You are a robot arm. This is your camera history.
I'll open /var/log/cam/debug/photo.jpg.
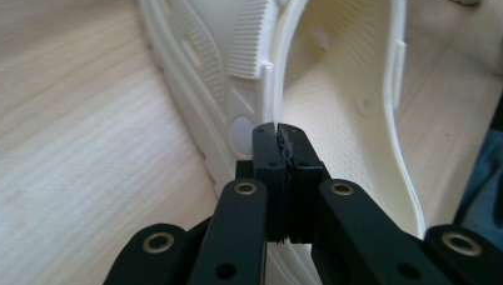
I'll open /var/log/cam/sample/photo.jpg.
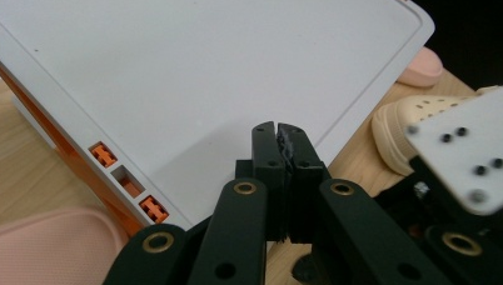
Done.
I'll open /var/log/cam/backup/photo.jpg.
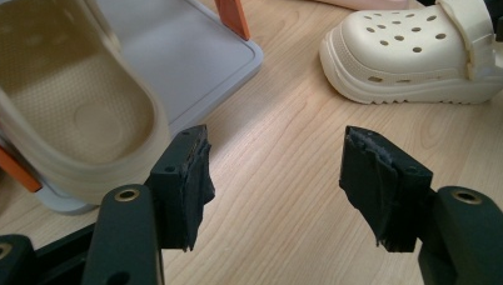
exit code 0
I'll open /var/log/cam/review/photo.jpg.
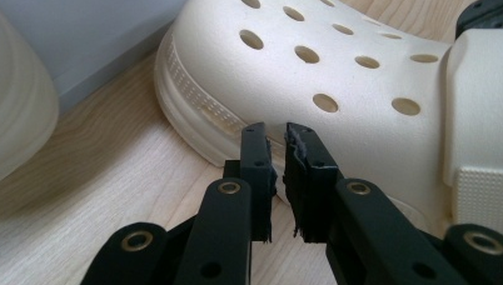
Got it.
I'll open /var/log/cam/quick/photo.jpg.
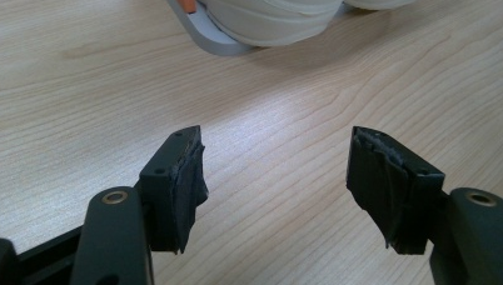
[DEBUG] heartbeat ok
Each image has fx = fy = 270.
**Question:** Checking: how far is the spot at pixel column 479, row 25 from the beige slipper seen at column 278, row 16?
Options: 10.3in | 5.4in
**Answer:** 10.3in

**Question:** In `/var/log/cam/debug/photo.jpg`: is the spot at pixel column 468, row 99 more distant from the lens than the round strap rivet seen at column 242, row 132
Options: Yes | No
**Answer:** Yes

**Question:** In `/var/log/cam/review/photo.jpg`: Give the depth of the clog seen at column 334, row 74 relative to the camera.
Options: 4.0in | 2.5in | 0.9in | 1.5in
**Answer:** 4.0in

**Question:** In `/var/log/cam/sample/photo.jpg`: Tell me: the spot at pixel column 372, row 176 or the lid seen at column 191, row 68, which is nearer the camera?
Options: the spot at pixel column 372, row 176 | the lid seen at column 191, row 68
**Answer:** the lid seen at column 191, row 68

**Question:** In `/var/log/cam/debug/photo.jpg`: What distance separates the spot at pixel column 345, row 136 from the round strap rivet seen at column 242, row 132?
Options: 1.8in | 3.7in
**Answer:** 3.7in

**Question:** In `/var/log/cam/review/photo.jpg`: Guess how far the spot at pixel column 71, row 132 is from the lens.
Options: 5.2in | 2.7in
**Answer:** 5.2in

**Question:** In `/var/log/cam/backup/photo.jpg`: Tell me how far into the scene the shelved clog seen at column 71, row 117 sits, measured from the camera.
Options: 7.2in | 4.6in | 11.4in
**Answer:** 7.2in

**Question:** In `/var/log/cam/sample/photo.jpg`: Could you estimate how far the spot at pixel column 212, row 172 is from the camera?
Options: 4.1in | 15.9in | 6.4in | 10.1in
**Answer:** 4.1in

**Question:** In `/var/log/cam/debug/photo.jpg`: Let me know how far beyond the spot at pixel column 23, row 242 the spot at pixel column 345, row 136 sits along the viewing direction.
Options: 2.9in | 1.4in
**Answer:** 2.9in

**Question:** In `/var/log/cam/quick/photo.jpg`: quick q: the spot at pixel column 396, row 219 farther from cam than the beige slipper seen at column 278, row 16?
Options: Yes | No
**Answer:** No

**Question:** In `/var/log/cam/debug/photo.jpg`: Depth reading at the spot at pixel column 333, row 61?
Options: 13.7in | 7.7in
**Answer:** 7.7in

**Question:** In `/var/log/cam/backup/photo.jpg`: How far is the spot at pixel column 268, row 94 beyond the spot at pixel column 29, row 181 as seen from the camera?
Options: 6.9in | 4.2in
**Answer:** 4.2in

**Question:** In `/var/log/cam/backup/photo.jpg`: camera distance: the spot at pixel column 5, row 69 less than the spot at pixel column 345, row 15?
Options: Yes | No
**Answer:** Yes

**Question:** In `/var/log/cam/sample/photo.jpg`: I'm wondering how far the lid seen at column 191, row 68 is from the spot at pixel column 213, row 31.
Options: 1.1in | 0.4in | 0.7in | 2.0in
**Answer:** 1.1in

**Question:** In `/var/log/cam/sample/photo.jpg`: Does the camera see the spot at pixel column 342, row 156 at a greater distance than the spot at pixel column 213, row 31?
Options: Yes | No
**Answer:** Yes

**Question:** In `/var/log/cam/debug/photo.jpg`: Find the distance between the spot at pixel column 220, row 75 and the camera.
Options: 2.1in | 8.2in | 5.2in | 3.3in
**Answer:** 5.2in

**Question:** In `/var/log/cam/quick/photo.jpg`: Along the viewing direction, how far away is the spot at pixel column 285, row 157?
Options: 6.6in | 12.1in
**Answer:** 6.6in

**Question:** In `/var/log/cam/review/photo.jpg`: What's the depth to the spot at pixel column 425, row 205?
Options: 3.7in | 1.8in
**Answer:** 3.7in

